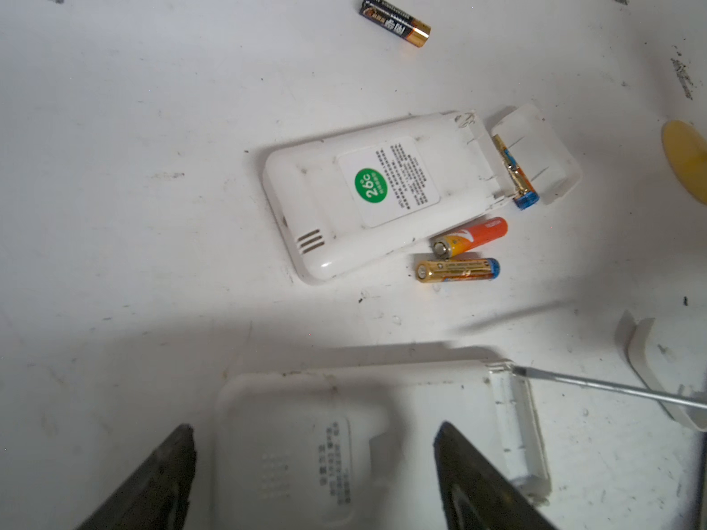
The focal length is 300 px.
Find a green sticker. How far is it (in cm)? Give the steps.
Position in the image: (370, 182)
Opposite edges: (371, 168), (371, 202)
Size in the image = 202 − 168 = 34 px
Physical size ≈ 1.4 cm
Depth = focal length × physical size / size in the image = 300 × 1.4 / 34 = 12.4 cm
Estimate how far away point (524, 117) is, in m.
0.182
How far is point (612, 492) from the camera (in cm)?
14.4
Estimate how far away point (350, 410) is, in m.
0.106
